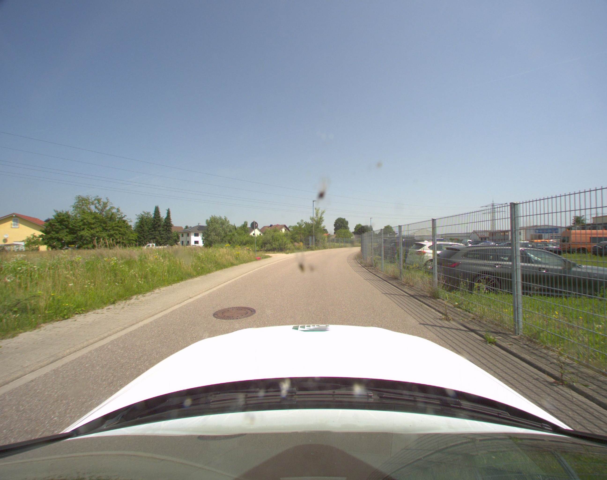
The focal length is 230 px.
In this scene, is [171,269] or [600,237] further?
[171,269]

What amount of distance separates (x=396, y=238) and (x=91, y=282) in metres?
9.39

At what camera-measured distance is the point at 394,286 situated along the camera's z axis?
7.67m

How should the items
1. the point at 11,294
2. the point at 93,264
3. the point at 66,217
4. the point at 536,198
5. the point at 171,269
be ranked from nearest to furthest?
the point at 536,198, the point at 11,294, the point at 93,264, the point at 171,269, the point at 66,217

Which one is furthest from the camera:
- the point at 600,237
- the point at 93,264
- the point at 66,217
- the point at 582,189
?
the point at 66,217

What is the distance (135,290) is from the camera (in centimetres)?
609

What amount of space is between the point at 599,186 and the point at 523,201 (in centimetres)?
93

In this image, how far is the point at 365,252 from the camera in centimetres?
1692

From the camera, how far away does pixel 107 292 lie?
5.33 meters

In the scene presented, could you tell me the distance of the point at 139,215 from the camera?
73268 mm

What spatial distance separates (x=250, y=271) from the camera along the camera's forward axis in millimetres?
11025

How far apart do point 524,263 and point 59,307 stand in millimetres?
8208

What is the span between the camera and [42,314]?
13.4 feet

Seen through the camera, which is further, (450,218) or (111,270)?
(111,270)

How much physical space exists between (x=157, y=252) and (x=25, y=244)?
256ft

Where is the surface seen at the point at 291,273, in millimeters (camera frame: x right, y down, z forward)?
(-723, 1567, 10221)

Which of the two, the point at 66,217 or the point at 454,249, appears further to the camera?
the point at 66,217

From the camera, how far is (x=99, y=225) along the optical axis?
161 ft

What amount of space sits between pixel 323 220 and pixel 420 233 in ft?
109

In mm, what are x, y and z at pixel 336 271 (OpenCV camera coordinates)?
(1440, 1608, 11333)

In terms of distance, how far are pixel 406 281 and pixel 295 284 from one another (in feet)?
13.0

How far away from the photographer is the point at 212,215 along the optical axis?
57613 mm

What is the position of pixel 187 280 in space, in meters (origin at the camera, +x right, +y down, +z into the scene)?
(-4.36, 1.48, 8.23)
